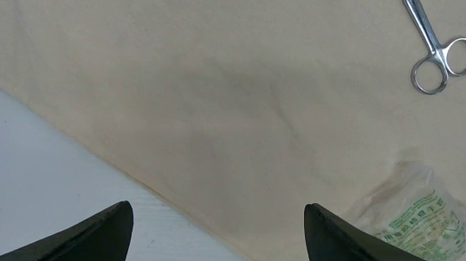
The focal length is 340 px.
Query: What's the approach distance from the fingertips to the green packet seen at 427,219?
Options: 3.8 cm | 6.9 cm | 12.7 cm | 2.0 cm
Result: 6.9 cm
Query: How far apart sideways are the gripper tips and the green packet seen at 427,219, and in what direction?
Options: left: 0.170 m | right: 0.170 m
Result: right: 0.170 m
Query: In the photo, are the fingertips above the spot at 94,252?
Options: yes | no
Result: yes
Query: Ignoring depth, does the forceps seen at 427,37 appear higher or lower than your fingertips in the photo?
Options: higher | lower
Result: higher
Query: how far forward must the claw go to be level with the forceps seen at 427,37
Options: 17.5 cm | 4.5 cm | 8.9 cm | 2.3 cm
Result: 17.5 cm
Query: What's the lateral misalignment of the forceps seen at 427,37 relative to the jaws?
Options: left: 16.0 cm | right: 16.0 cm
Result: right: 16.0 cm
